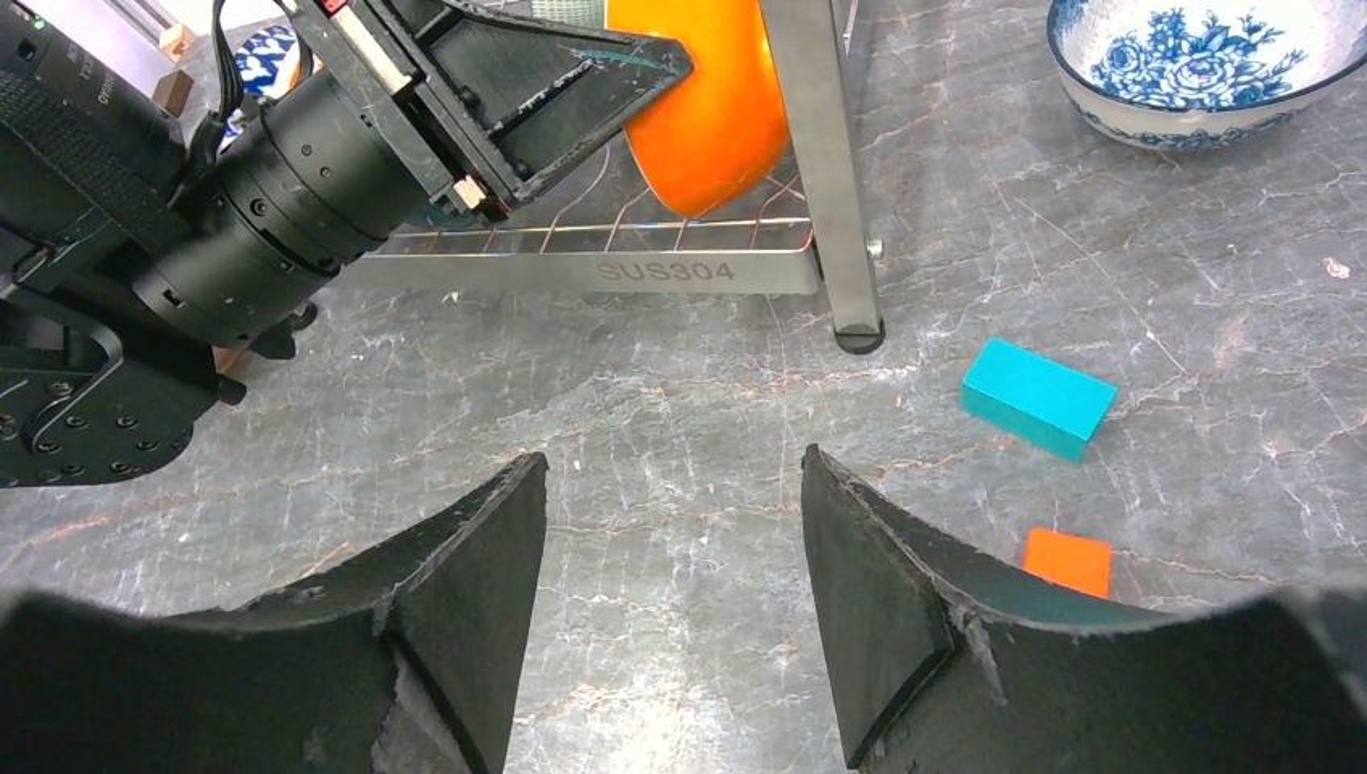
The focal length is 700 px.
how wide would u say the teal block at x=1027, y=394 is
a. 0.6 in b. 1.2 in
b
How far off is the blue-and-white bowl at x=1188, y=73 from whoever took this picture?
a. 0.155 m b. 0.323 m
b
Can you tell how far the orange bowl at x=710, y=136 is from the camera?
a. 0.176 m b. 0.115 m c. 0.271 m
c
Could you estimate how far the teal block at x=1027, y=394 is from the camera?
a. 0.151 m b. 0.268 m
b
